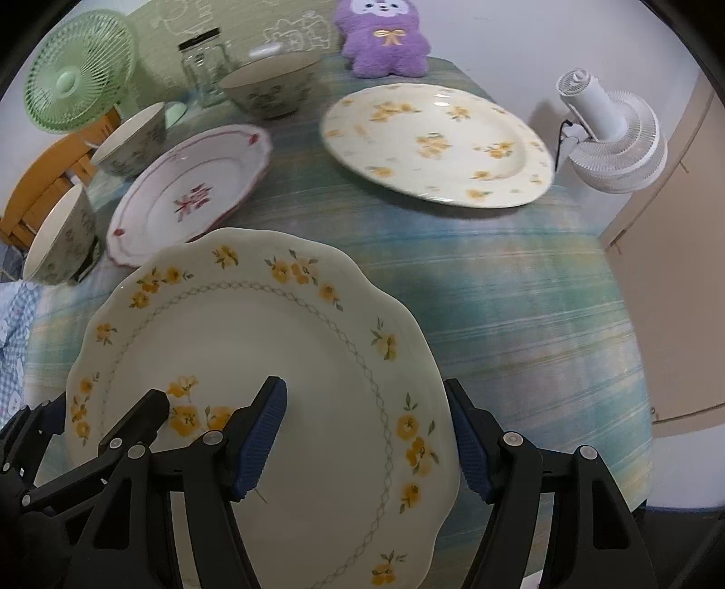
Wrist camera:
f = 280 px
Measured from the camera, the closer of the surface at <453, 461> and the surface at <318, 218> is the surface at <453, 461>.
The surface at <500, 151> appears at a camera distance of 21 cm.
Looking through the camera, the surface at <461, 295> is about 16 cm away.
The range from the camera to the surface at <192, 371> is 13 cm.
Along the camera's viewing axis, the surface at <291, 389> is 12 cm out.
